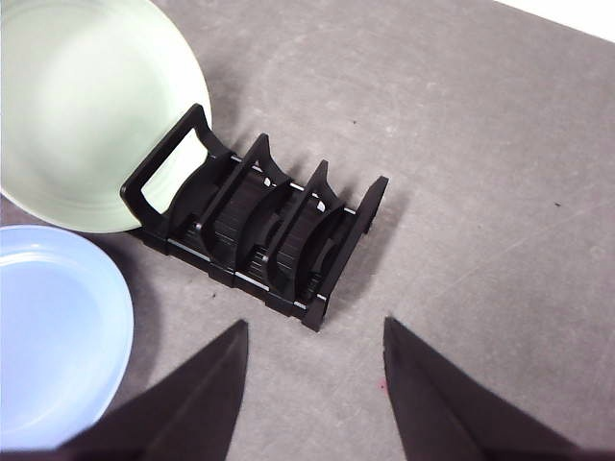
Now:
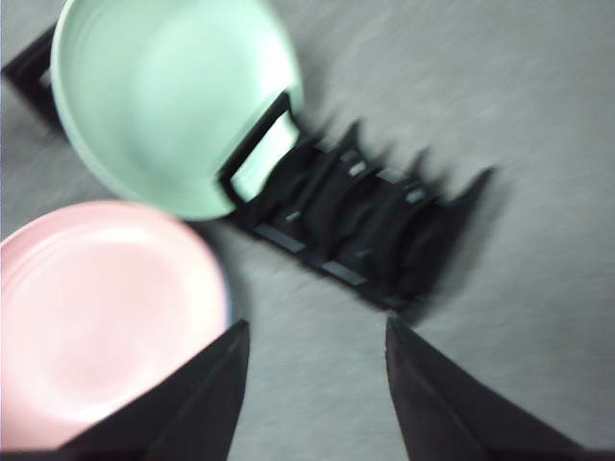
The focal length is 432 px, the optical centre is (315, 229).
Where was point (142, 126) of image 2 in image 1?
[45, 141]
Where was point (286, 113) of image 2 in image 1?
[195, 129]
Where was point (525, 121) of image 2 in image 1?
[421, 137]
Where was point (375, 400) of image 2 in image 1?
[284, 401]
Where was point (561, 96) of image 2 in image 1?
[453, 115]
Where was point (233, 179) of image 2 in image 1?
[141, 193]
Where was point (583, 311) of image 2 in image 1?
[471, 306]
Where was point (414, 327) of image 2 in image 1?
[322, 329]
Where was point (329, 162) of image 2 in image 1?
[234, 175]
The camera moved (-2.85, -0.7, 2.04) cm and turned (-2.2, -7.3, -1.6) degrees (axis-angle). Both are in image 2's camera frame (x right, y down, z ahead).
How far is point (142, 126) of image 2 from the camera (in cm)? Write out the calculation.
Match in image 1: (45, 141)
Lens distortion: small
With the camera's turn undone = (45, 141) rotated by (2.2, 7.3, 1.6) degrees = (117, 124)
Parallax in x = 117 - 142 = -25 px
Pixels from centre = 117 - 315 = -198 px
Depth = (focal length * move right - pixels from centre * move ahead) / parallax = (432 * (-2.85) - (-198) * 2.04) / (-25) = (-1231.2 - (-403.92)) / (-25) = -827.28 / (-25) = 33.1 cm
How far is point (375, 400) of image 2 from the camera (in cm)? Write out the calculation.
Match in image 1: (284, 401)
Lens distortion: small
With the camera's turn undone = (284, 401) rotated by (2.2, 7.3, 1.6) degrees = (335, 382)
Parallax in x = 335 - 375 = -40 px
Pixels from centre = 335 - 315 = 20 px
Depth = (focal length * move right - pixels from centre * move ahead) / parallax = (432 * (-2.85) - 20 * 2.04) / (-40) = (-1231.2 - 40.8) / (-40) = -1272 / (-40) = 31.8 cm
